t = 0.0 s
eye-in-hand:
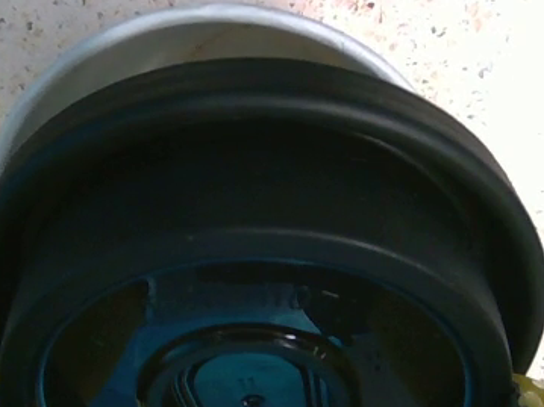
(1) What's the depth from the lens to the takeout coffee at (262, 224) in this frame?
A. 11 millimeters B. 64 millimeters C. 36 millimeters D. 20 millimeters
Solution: B. 64 millimeters
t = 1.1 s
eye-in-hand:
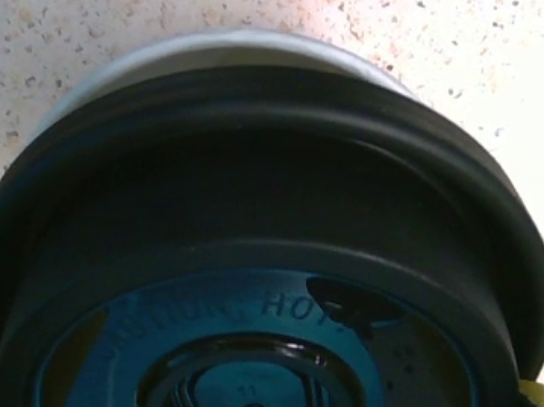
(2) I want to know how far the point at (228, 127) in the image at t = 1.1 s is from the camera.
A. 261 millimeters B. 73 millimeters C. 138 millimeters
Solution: B. 73 millimeters
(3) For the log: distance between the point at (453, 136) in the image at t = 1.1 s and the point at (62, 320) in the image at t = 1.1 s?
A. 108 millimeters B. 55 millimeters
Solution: B. 55 millimeters
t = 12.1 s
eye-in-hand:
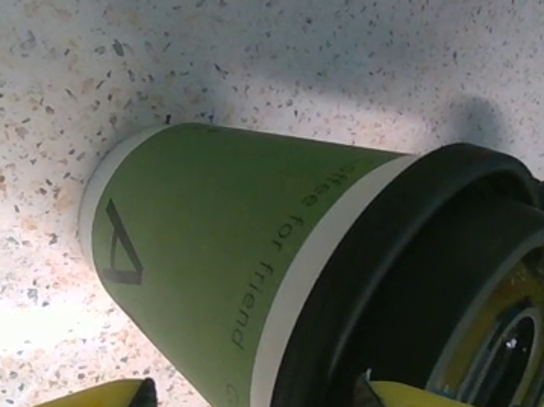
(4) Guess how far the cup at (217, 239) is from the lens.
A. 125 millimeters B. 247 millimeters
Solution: A. 125 millimeters
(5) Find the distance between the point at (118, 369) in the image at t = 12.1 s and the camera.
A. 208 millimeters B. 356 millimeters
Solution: A. 208 millimeters
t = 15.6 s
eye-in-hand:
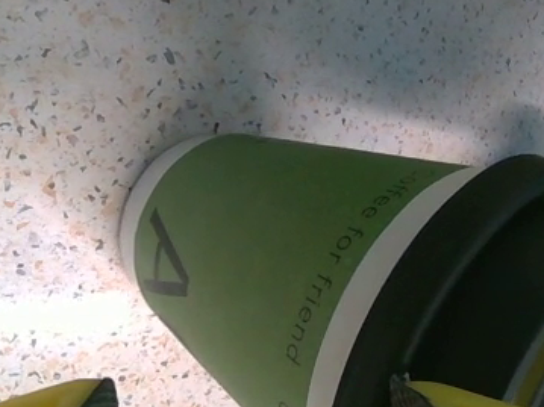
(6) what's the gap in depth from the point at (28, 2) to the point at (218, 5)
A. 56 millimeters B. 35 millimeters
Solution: B. 35 millimeters
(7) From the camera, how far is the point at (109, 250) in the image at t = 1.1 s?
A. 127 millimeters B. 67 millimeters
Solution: B. 67 millimeters
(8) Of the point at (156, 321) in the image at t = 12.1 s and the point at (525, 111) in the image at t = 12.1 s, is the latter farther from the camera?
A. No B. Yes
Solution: B. Yes
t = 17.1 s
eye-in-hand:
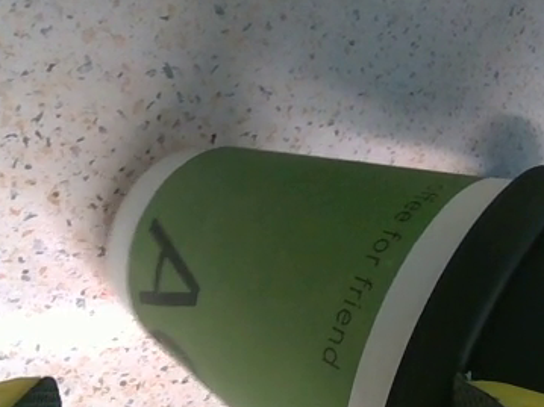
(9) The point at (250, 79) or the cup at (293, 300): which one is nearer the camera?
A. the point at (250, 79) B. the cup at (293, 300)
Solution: B. the cup at (293, 300)
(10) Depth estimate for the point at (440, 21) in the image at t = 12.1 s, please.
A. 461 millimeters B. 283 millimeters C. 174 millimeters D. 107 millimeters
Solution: B. 283 millimeters
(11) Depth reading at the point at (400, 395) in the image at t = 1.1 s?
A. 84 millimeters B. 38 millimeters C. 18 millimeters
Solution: A. 84 millimeters
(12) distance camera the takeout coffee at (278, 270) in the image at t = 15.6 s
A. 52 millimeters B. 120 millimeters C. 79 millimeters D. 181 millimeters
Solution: B. 120 millimeters
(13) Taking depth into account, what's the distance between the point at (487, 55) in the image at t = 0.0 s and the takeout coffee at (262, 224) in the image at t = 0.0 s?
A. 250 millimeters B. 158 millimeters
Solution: B. 158 millimeters
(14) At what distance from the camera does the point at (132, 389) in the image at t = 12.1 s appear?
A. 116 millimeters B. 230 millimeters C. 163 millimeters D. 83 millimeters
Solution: D. 83 millimeters
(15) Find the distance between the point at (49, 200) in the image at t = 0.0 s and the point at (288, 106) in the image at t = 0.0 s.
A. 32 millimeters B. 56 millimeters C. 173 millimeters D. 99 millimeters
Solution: A. 32 millimeters
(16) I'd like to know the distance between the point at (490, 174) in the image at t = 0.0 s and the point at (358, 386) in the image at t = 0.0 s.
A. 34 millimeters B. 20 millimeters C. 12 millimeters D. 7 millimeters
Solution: A. 34 millimeters
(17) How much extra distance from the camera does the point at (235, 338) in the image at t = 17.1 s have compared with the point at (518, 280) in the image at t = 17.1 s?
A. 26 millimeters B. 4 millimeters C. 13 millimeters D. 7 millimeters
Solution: A. 26 millimeters
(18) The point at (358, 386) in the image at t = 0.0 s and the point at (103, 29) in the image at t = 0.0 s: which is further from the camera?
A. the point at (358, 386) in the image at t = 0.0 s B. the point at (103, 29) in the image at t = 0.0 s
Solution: B. the point at (103, 29) in the image at t = 0.0 s
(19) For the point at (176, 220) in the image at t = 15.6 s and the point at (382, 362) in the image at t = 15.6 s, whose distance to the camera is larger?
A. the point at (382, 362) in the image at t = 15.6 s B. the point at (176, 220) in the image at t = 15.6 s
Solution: B. the point at (176, 220) in the image at t = 15.6 s
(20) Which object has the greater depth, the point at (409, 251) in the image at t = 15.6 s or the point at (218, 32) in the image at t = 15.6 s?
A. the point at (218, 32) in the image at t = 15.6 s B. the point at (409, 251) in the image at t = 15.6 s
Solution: A. the point at (218, 32) in the image at t = 15.6 s
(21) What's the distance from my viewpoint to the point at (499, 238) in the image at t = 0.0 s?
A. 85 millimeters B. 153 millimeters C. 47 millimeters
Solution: A. 85 millimeters
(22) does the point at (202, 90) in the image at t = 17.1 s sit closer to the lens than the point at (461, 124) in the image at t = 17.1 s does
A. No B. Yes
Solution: B. Yes
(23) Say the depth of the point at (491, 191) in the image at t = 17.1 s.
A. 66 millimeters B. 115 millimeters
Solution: B. 115 millimeters
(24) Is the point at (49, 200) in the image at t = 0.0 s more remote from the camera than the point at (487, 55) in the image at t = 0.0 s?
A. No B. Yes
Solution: A. No
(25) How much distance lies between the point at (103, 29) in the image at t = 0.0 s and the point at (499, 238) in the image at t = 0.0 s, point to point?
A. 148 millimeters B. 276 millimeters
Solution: A. 148 millimeters
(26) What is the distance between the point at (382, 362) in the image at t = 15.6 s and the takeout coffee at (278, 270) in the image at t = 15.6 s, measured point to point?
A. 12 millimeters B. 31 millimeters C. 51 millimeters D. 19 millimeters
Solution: B. 31 millimeters
